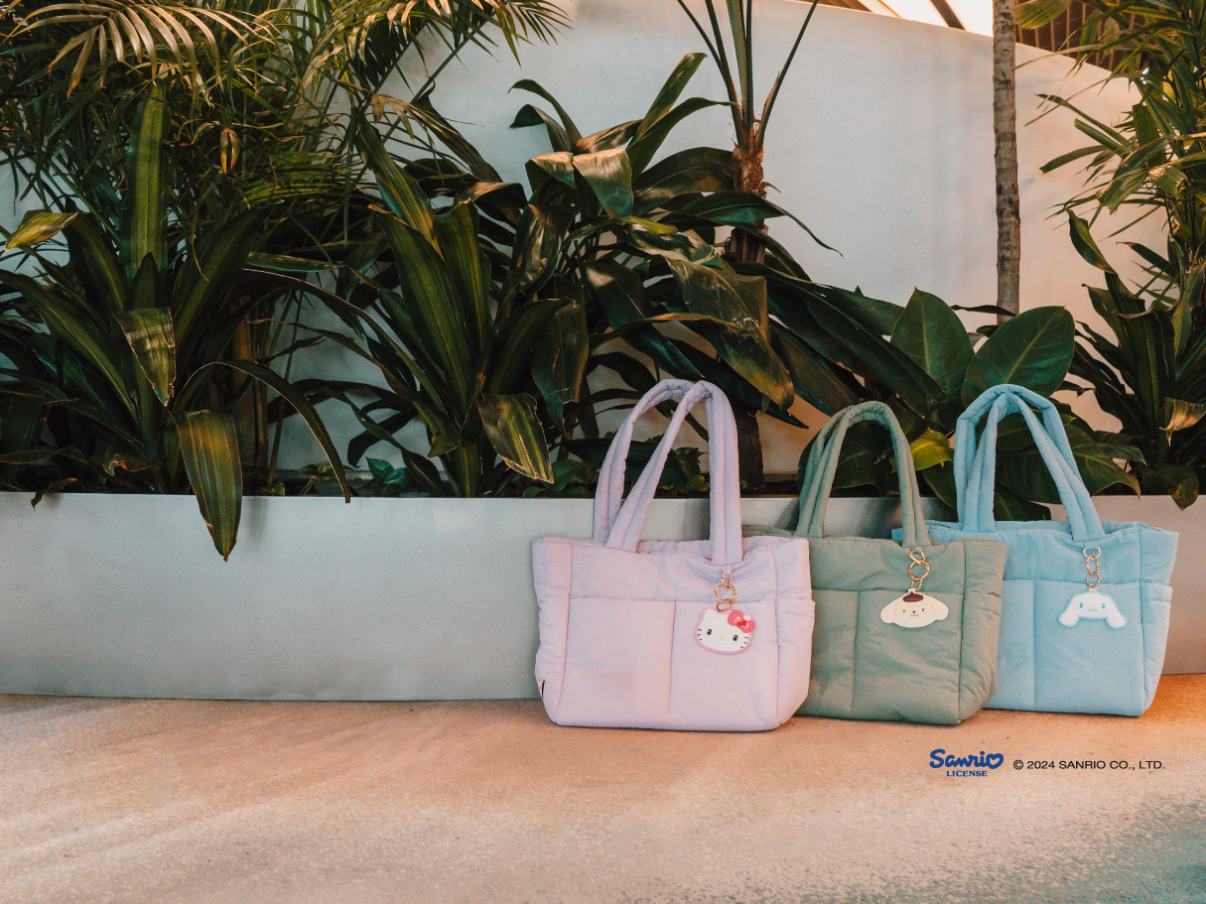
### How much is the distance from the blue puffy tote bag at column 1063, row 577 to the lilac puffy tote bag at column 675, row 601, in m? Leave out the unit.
0.49

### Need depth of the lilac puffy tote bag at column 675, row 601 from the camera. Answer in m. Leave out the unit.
1.46

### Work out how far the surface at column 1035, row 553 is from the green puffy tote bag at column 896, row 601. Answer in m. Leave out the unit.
0.20

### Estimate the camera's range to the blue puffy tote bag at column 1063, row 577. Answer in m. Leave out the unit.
1.53

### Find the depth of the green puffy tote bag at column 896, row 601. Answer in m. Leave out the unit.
1.49

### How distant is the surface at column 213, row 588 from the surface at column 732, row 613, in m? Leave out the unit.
0.66

